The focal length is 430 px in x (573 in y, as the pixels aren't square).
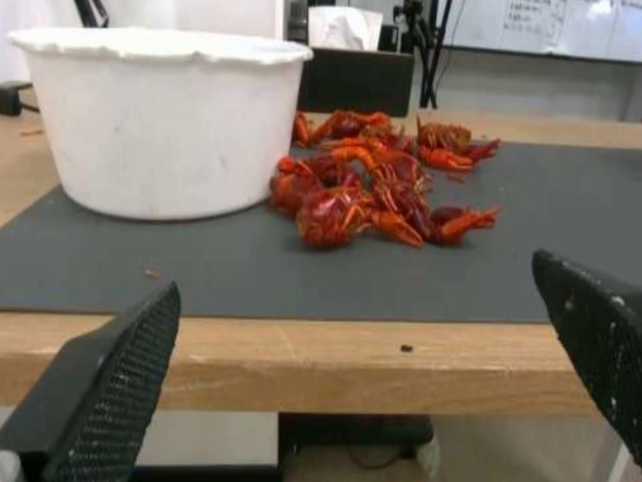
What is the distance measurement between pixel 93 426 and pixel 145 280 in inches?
7.86

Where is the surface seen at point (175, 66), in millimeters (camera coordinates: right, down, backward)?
(-102, -92, -298)

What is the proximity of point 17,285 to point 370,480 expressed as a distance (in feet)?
3.450

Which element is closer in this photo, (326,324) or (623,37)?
(326,324)

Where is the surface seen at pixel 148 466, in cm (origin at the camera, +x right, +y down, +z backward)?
(-43.9, 43.1, -107.2)

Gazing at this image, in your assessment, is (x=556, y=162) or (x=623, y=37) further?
(x=623, y=37)

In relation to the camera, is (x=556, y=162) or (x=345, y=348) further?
(x=556, y=162)

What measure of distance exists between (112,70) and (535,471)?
4.303 ft

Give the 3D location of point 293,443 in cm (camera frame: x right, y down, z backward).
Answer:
(-7.6, 41.8, -117.0)

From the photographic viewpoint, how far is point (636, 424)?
8.0 centimetres

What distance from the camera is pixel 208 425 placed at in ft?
3.446

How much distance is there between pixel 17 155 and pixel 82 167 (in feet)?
0.696

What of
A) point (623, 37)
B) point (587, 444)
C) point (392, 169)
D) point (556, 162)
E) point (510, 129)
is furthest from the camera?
point (623, 37)

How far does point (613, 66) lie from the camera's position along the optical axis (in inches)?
109.32

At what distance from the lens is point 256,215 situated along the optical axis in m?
0.357

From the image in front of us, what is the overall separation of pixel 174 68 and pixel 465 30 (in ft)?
8.624

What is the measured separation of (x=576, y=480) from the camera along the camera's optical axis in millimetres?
1181

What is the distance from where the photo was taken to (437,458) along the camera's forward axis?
3.889ft

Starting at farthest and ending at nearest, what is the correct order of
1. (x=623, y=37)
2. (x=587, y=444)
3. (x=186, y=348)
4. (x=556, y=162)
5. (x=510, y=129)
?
(x=623, y=37) > (x=587, y=444) > (x=510, y=129) > (x=556, y=162) > (x=186, y=348)

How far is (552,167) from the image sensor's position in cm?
52.7

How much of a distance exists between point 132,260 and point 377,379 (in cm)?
17.5

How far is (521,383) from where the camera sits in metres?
0.214

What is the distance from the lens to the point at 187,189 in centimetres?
33.2
